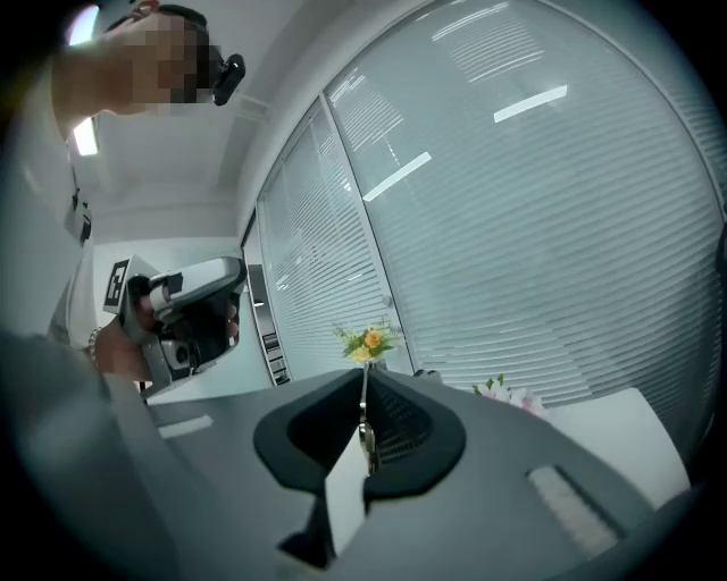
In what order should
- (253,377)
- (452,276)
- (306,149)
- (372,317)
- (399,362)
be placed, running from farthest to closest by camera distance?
1. (253,377)
2. (306,149)
3. (372,317)
4. (399,362)
5. (452,276)

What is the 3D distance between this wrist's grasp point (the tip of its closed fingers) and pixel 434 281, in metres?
0.406

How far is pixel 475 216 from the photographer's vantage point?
36.1cm

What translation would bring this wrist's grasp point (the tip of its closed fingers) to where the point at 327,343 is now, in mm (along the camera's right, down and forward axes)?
(-177, 227, 706)

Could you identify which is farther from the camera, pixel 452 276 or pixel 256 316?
pixel 256 316

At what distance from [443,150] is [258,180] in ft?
5.572

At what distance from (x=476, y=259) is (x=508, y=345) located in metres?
0.228

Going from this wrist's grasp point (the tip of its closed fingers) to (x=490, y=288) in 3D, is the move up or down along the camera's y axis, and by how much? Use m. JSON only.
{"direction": "up", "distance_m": 0.048}

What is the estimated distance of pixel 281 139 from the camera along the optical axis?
100.1cm

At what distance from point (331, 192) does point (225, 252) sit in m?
2.083

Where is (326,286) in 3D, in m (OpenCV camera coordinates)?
(-0.176, 0.000, 0.775)

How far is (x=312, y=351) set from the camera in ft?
3.010

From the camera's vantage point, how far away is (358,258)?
0.629m

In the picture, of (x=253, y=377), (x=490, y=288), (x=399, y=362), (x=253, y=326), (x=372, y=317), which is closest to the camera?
(x=490, y=288)

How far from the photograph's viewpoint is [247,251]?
83.90 inches

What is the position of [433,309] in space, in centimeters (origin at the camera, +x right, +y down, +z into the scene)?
(19.4, 6.4, 46.5)

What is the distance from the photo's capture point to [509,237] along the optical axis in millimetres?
315

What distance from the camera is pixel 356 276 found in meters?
0.644

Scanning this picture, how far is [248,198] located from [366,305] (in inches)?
77.20

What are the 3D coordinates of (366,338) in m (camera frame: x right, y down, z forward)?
(0.004, 0.142, 0.454)

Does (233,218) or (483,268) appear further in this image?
(233,218)

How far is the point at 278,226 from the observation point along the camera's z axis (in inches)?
43.38

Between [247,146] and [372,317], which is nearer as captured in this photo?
[372,317]

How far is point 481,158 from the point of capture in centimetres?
32.0

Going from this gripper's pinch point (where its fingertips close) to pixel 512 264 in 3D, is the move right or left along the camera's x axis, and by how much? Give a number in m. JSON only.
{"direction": "right", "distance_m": 0.345}

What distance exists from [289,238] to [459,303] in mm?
991

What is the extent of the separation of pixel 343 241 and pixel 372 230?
0.511ft
